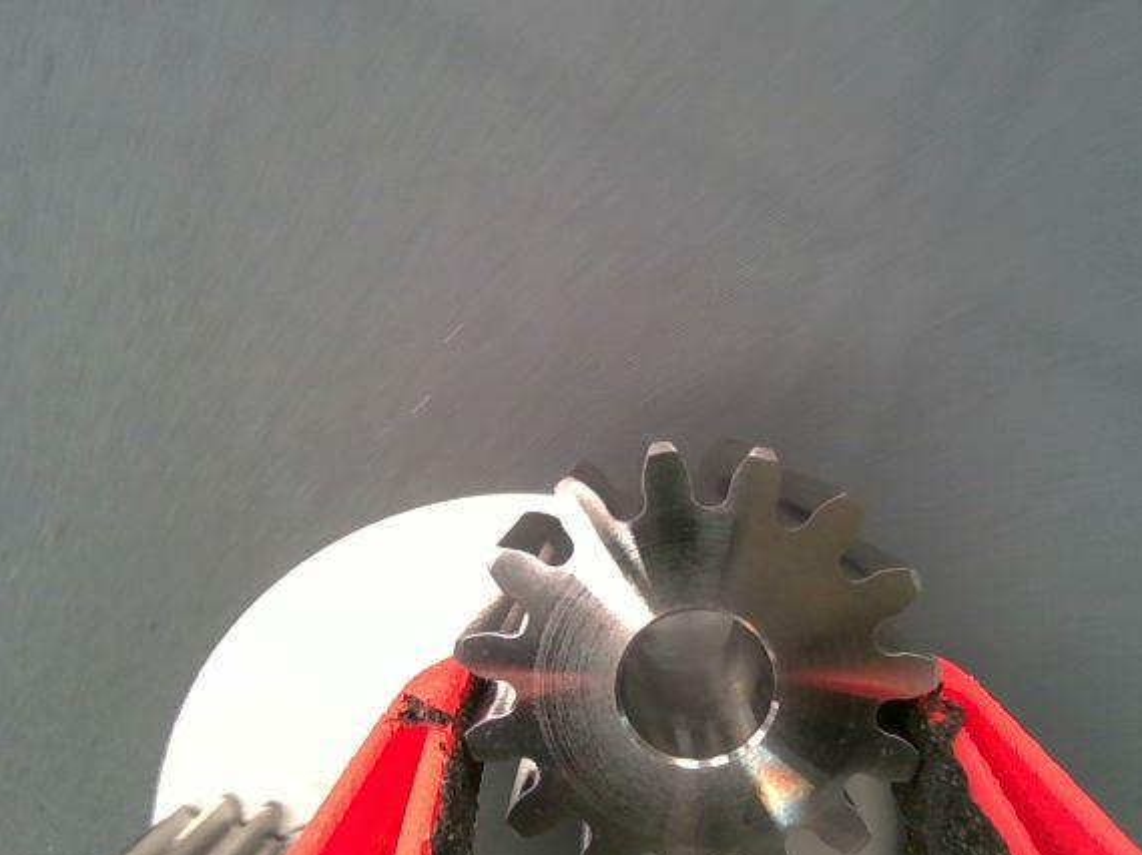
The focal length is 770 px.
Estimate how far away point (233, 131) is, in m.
0.14
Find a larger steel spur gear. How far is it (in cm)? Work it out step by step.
Pixel: (757, 673)
Edges: (579, 818), (847, 498)
Size in pixels = √((847 - 579)² + (818 - 498)²) = 417 px
Real size ≈ 4.2 cm
Depth = focal length · real size / size in pixels = 770 · 4.2 / 417 = 7.8 cm
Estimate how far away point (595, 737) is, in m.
0.08
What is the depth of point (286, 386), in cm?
14.1
